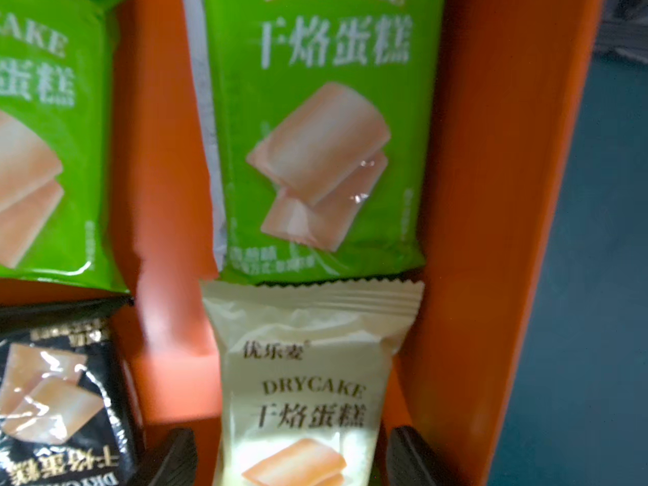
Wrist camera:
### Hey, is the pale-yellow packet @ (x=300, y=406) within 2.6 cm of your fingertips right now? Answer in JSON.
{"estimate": true}

